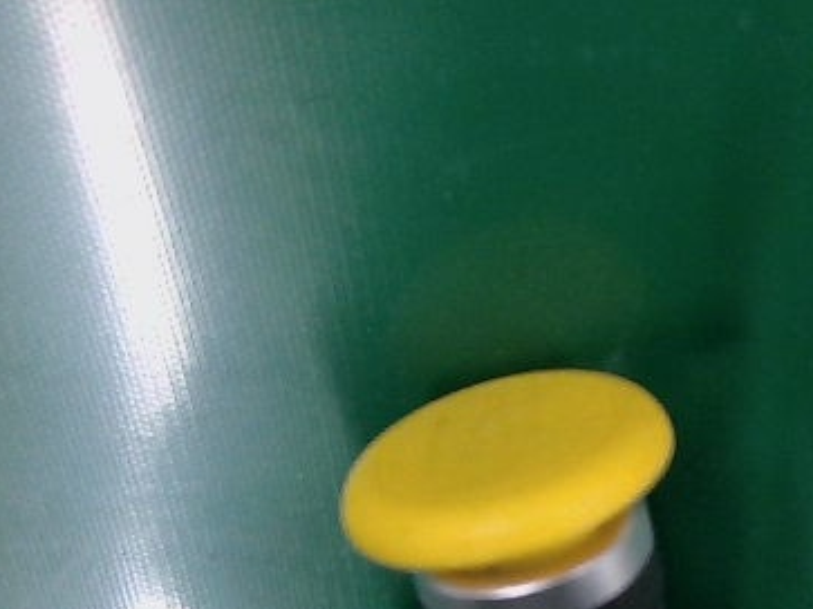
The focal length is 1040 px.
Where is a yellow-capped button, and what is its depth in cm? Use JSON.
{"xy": [509, 478], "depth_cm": 11.4}
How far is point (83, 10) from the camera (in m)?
0.113
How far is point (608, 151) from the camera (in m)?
0.120
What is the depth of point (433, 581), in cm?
12.0
